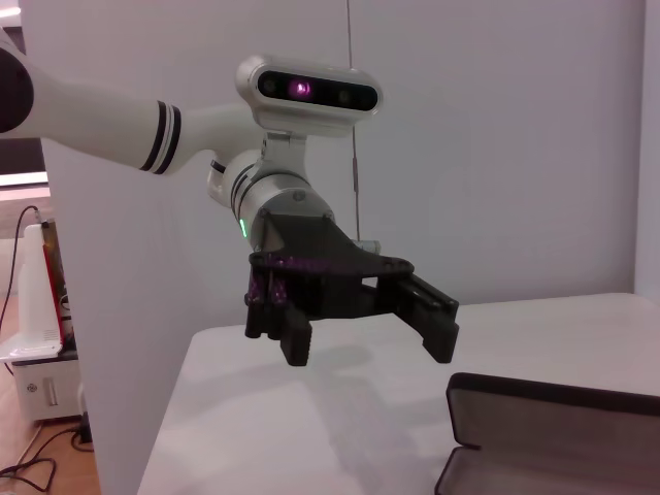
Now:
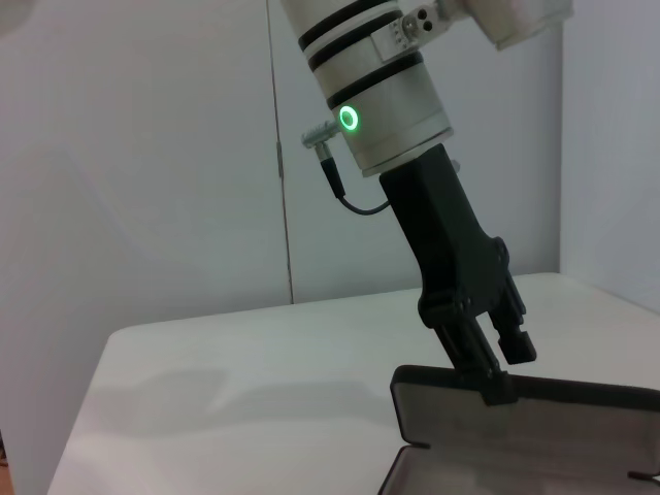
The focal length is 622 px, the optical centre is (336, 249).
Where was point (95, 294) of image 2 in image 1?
[179, 296]
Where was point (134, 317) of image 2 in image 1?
[214, 319]
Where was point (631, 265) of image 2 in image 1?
out of view
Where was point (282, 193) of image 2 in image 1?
[355, 206]
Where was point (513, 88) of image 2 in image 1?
[590, 108]
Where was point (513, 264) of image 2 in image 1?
[584, 283]
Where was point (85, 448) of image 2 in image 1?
[173, 440]
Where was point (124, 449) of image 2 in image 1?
[208, 443]
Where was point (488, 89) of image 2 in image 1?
[565, 109]
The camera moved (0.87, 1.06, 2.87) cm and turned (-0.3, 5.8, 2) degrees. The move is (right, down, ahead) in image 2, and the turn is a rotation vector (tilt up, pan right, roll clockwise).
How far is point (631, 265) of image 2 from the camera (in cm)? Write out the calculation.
In image 1: out of view, so can't triangulate
Depth ≈ 70.3 cm
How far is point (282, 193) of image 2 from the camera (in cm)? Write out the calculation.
In image 1: (355, 206)
Lens distortion: small
Without the rotation = (355, 206) rotated by (0.3, -5.8, -2) degrees = (290, 203)
Disparity in y = 203 − 193 = 10 px
Pixels from centre = 203 − 249 = -46 px
Depth = (focal length × move down − pixels from centre × move ahead) / disparity = (622 × 1.06 − (-46) × 2.87) / 10 = (659.32 − (-132.02)) / 10 = 791.34 / 10 = 79.1 cm
